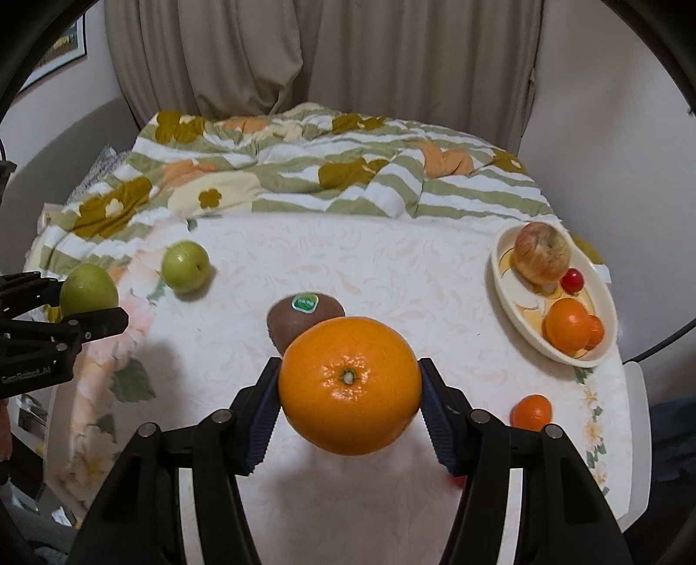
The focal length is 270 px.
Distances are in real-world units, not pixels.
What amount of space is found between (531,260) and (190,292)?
0.366 m

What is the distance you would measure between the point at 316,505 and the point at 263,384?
0.435 ft

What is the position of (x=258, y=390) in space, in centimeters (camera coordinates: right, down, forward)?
(-3.2, 3.3, 8.8)

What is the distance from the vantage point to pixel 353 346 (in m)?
0.098

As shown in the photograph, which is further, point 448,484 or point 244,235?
point 244,235

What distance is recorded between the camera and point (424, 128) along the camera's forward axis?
975 mm

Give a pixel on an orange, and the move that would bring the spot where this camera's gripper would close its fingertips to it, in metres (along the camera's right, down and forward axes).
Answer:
[350,385], offset (-0.001, -0.006, -0.041)

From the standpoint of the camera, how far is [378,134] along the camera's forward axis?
2.924 ft

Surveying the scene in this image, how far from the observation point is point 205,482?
0.149 ft

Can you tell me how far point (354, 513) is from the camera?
5.78 inches

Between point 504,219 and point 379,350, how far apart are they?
2.077 ft

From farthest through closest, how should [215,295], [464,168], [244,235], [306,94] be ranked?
1. [306,94]
2. [464,168]
3. [244,235]
4. [215,295]

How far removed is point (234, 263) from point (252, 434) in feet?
0.792

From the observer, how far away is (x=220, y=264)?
27.5cm

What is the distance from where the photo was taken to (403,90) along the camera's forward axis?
3.243 ft

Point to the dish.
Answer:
(507,278)

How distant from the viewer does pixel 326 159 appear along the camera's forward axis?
2.441 feet

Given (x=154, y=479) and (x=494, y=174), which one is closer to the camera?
(x=154, y=479)

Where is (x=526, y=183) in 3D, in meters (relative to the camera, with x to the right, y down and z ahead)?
(0.633, -0.408, 0.737)
